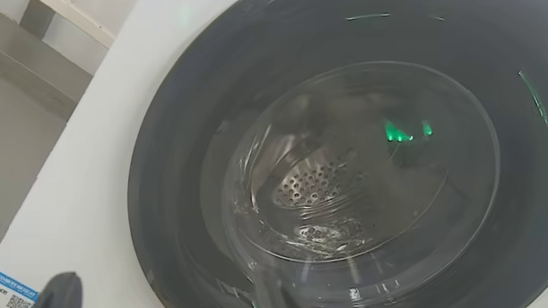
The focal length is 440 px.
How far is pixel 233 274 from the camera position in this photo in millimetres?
502

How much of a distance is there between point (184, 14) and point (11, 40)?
0.899 meters

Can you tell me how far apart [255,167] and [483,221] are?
25.1 centimetres

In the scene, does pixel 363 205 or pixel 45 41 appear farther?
pixel 45 41

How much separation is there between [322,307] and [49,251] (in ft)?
1.091

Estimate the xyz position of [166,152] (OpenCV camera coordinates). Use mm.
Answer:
(-101, -3, 415)

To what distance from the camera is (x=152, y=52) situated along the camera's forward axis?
407 mm

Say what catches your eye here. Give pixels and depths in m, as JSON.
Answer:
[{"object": "door", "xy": [181, 158], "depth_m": 0.425}]

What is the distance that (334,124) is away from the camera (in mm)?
490

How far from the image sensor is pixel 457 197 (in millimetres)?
533

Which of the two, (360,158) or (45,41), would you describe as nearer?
(360,158)

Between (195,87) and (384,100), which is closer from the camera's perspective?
(195,87)

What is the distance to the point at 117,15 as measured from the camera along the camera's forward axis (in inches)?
44.30

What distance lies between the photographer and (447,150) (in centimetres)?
51.1

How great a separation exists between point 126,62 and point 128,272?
243mm

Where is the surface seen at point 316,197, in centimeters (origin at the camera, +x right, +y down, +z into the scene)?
(4.6, 4.9, 53.1)

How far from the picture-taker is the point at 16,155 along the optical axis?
0.880 m

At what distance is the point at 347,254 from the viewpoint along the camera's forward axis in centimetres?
57.1
